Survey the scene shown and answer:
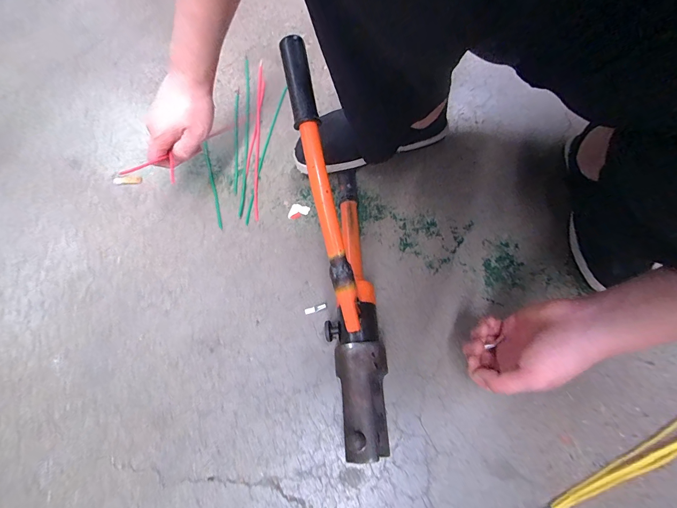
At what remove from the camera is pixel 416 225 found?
515mm

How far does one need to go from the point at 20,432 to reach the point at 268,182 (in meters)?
0.462

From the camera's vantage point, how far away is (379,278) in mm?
484

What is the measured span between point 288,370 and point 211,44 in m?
0.418

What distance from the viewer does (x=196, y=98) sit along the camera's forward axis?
1.407 ft

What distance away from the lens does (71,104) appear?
61.7 cm

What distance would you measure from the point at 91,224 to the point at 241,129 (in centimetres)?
28.8

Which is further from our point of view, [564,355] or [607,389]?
[607,389]

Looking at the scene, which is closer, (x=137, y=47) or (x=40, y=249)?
(x=40, y=249)

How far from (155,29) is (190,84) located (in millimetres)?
439

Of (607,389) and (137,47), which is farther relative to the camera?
(137,47)

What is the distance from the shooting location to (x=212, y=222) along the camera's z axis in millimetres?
519

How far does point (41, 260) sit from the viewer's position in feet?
1.650

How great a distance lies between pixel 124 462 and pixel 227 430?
0.417 ft

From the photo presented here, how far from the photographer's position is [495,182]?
549 mm

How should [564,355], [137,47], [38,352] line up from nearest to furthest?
[564,355]
[38,352]
[137,47]

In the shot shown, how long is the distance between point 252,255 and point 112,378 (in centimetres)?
24.2

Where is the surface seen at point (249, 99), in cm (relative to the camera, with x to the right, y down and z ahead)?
(-16.7, -29.2, 62.3)

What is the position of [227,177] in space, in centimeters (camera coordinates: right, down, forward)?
(-18.6, -12.8, 55.4)

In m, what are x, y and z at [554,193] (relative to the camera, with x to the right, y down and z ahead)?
(0.348, -0.097, 0.533)

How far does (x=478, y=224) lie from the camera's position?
516 millimetres

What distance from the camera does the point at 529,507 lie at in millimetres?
357

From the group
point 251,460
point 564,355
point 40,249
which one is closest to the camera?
point 564,355
